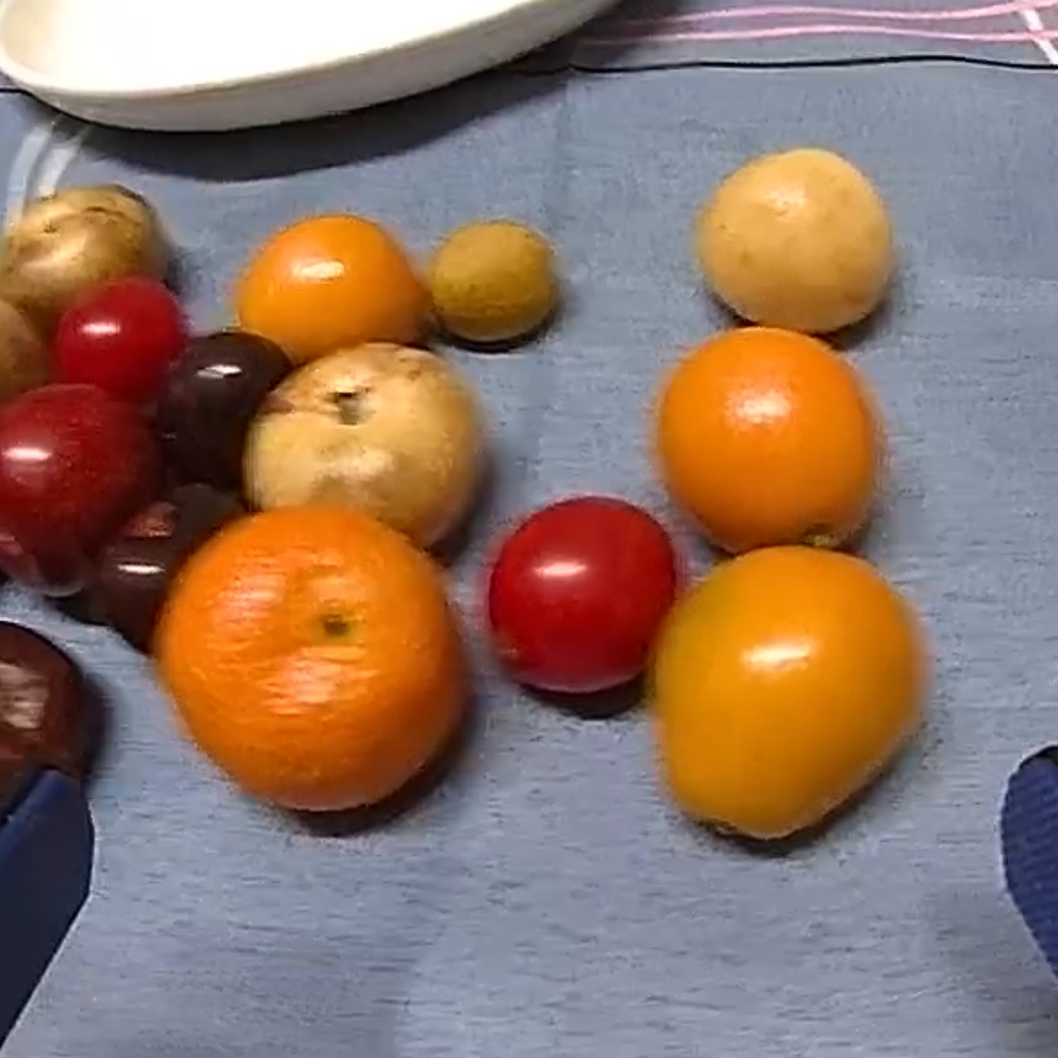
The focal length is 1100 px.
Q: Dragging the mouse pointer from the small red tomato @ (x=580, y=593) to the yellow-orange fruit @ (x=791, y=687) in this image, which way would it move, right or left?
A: right
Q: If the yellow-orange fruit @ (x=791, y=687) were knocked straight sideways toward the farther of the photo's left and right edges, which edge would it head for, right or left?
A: left
